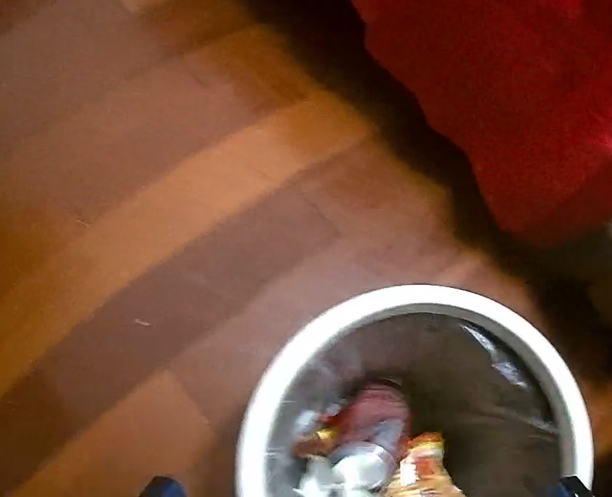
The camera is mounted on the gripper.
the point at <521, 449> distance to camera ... 30.2 centimetres.
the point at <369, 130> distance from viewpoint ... 69.9 centimetres.
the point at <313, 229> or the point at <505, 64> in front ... The point at <505, 64>.
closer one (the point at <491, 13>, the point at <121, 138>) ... The point at <491, 13>.
